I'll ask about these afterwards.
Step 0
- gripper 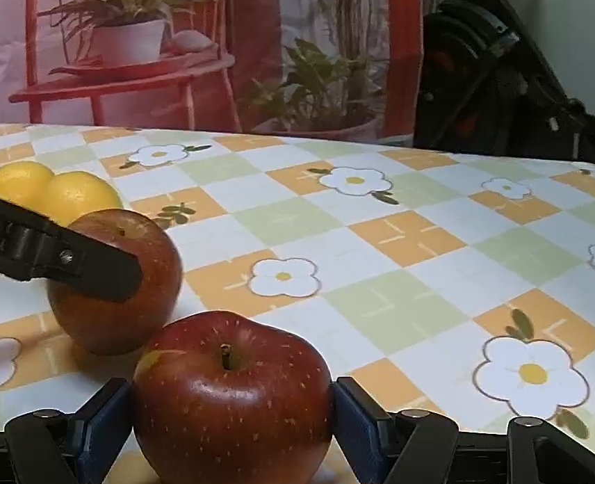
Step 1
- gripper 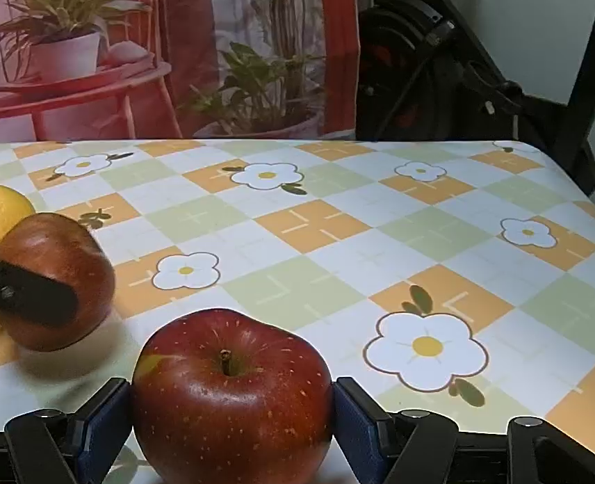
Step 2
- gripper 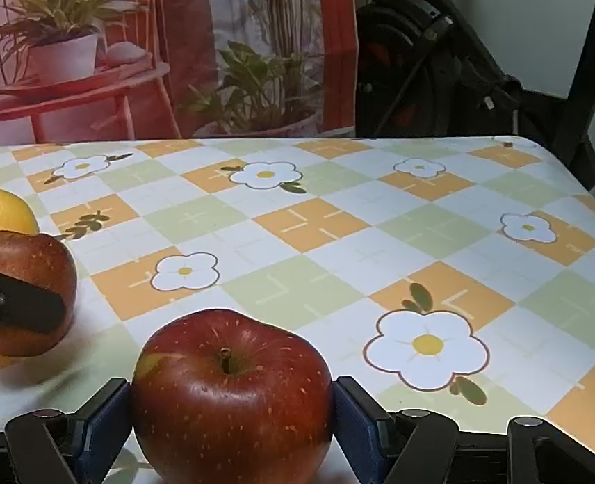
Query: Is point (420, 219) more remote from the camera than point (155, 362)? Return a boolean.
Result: True
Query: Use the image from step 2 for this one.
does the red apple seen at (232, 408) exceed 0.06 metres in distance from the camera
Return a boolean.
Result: True
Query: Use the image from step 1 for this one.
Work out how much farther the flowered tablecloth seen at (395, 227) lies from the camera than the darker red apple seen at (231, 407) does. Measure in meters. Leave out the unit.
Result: 0.218
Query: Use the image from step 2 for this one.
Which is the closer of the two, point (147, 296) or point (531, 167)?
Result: point (147, 296)
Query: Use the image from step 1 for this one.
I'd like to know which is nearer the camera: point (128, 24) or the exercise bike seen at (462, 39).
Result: point (128, 24)
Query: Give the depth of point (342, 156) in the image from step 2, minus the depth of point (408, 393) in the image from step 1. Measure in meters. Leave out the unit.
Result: 0.235
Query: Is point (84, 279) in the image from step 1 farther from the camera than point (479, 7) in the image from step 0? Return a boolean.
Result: False
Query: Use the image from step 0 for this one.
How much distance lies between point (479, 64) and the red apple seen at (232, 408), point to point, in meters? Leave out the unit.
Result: 1.238
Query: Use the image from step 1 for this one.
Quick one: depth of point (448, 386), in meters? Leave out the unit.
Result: 0.210
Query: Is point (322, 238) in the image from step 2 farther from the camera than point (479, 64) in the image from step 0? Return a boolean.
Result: False
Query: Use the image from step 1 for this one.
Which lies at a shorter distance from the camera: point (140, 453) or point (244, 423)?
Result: point (244, 423)
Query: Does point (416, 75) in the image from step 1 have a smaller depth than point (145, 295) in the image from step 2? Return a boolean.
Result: False
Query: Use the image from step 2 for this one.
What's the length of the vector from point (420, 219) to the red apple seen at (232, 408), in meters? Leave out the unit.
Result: 0.248
